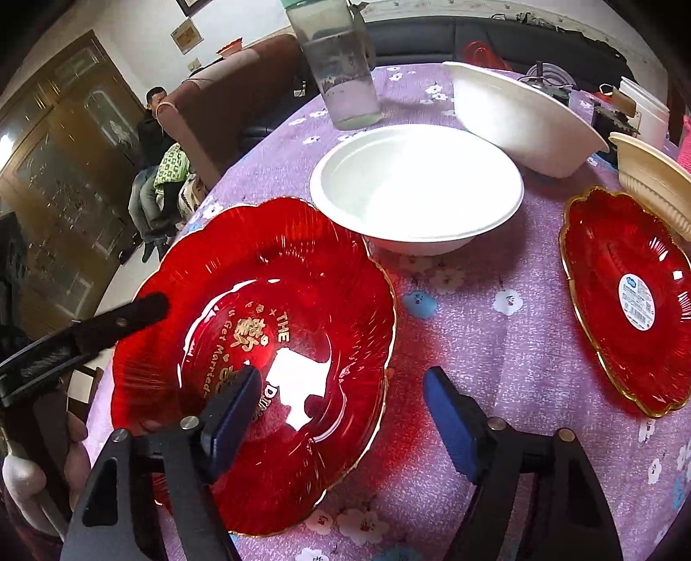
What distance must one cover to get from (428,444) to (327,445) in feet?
0.17

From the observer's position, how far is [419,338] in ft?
0.46

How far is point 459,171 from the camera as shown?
0.16 metres

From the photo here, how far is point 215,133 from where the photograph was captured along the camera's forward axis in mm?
950

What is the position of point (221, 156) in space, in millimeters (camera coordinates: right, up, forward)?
(-574, 675, 1046)

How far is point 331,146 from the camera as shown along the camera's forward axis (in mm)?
264

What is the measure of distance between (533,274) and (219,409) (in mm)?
177

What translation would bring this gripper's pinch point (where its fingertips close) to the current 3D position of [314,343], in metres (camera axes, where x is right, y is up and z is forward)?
(-0.017, 0.009, 0.027)

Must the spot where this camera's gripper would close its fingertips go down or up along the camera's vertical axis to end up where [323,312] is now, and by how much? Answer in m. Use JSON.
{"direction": "up", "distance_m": 0.027}

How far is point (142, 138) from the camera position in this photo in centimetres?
138.4

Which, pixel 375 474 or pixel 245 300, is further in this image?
pixel 245 300

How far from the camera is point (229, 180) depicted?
282 mm

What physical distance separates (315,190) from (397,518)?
0.19 meters

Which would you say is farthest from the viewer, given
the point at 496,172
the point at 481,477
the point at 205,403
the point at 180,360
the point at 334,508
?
the point at 180,360

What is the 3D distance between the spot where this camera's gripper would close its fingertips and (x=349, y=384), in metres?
0.01

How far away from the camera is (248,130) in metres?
1.02

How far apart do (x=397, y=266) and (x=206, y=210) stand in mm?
230

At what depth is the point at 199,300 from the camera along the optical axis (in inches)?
7.45

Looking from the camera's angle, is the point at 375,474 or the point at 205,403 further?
the point at 205,403

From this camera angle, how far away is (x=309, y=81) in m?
1.10

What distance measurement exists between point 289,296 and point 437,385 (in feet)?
0.38

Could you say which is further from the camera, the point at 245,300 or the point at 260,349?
the point at 245,300

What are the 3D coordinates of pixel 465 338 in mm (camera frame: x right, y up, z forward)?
(67, -22, 132)

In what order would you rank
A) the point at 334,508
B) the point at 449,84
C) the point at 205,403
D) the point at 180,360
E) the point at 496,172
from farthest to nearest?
the point at 449,84
the point at 180,360
the point at 205,403
the point at 496,172
the point at 334,508

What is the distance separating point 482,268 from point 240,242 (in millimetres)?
166

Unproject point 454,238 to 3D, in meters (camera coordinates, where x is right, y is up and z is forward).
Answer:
(0.051, 0.027, 0.110)

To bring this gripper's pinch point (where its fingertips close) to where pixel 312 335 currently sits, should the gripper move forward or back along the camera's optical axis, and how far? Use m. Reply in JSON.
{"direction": "forward", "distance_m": 0.030}
